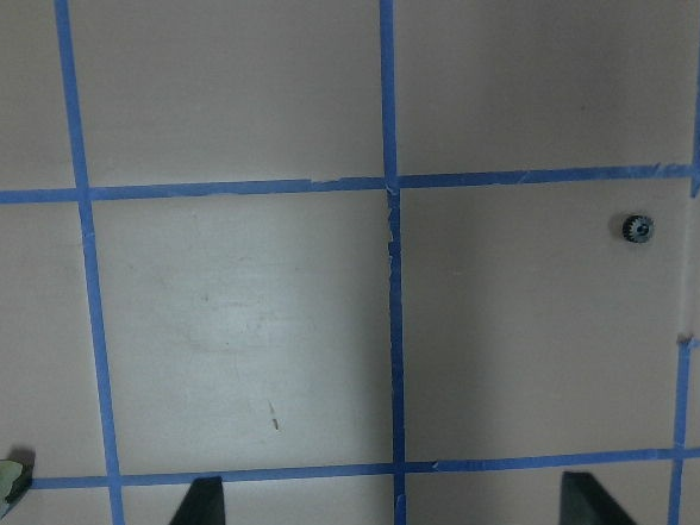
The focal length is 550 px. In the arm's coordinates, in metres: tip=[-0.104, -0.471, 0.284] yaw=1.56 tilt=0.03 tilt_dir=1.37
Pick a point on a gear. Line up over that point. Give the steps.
Gear: at (637, 226)
Going straight down, the gripper lands at: (354, 316)
Offset right in the image ≈ 0.224 m
Offset up in the image ≈ 0.067 m
Image right, in the arm's axes = (cos(yaw), sin(yaw)) = (cos(1.56), sin(1.56)) = (0.011, 1.000)
Image up, in the arm's axes = (-sin(yaw), cos(yaw)) = (-1.000, 0.011)
Move = offset right × image right + offset up × image up = 0.224 × (0.011, 1.000) + 0.067 × (-1.000, 0.011) = (-0.065, 0.225) m
New position = tip + move = (-0.104, -0.471) + (-0.065, 0.225) = (-0.169, -0.246) m
Distance to move = √((-0.065)² + 0.225²) = 0.234 m
Lined up already (within 0.02 m)? 0.234 ≥ 0.02, so no
